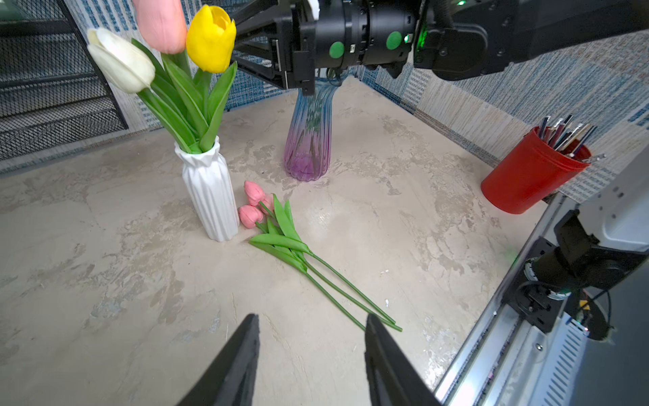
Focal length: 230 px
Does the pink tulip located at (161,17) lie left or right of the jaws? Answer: left
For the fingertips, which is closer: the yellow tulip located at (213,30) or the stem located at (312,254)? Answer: the yellow tulip
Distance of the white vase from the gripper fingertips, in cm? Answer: 25.0 cm
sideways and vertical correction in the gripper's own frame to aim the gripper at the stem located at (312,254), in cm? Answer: left by 0.3 cm; down by 16.6 cm
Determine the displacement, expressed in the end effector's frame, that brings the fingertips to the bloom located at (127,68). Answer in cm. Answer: left by 13.8 cm; up by 9.2 cm; forward by 12.7 cm
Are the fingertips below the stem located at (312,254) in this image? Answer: yes
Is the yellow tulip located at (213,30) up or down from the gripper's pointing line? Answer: up
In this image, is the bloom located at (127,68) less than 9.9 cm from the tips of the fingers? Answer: no
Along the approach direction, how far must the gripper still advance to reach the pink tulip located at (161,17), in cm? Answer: 13.8 cm
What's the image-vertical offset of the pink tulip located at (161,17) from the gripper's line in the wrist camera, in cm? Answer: up by 12.2 cm
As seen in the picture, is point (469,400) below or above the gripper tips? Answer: below
